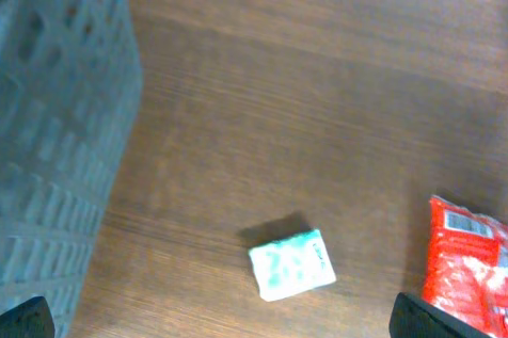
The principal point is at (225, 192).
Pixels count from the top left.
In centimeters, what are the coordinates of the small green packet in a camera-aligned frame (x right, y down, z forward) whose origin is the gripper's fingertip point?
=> [6.7, 3.4, 24.9]
